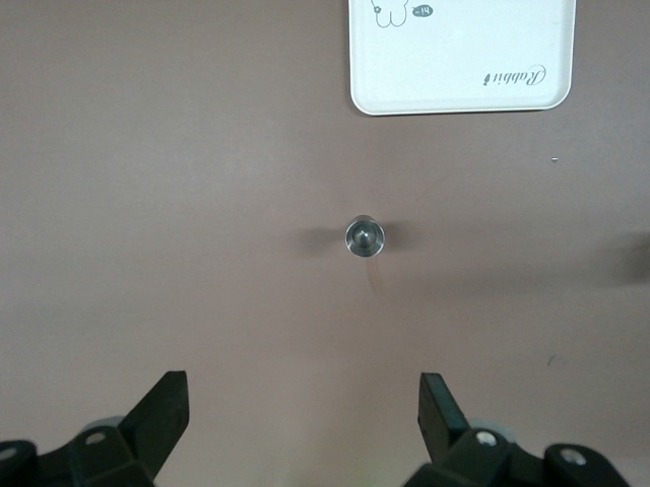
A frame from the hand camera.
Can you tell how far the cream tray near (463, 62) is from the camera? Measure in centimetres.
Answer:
55.8
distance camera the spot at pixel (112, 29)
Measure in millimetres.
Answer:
568
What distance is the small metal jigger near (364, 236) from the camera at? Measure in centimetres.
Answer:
58.4
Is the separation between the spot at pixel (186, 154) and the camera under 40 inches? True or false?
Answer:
True
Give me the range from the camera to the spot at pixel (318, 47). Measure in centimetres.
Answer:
56.3
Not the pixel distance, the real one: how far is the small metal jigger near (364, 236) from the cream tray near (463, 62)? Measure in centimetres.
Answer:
28.7
